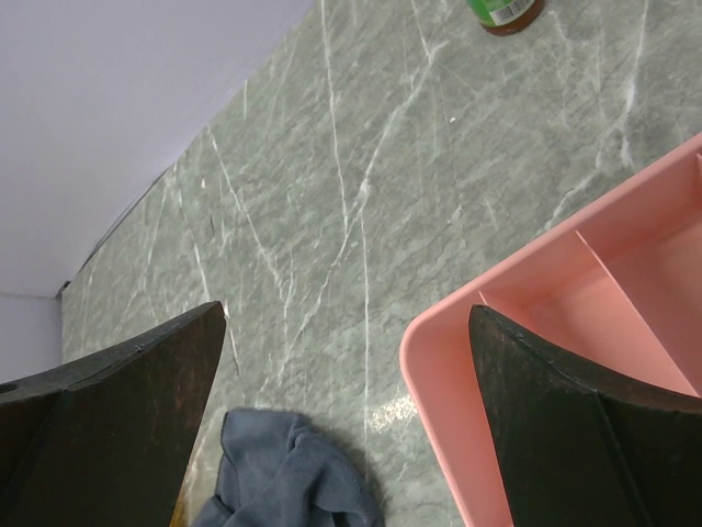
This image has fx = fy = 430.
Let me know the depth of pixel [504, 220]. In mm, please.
~323 millimeters
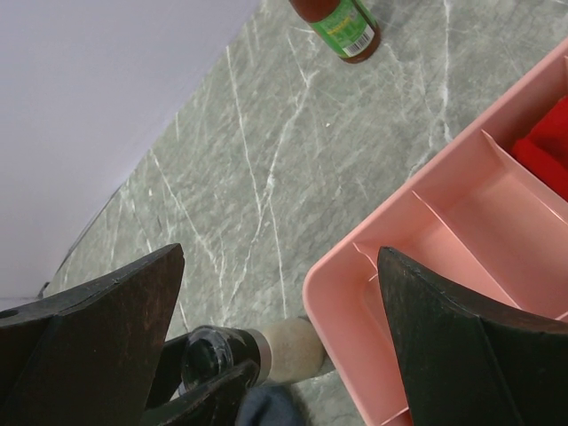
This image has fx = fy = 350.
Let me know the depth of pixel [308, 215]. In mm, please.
~402 millimeters
